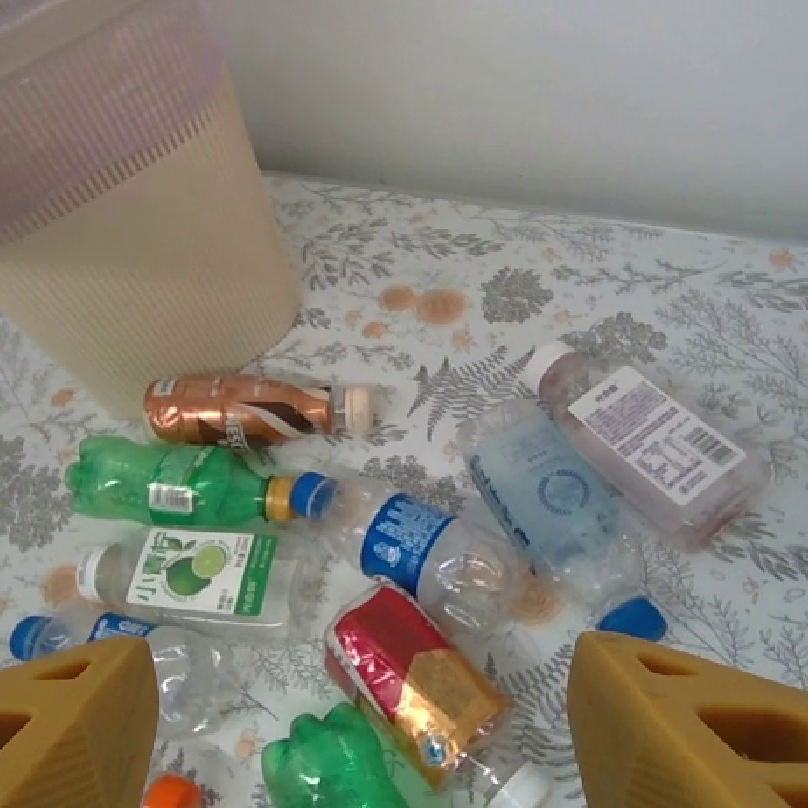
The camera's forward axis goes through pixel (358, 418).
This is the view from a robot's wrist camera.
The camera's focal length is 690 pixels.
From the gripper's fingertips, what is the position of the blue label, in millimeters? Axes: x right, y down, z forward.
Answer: (25, 35, 303)
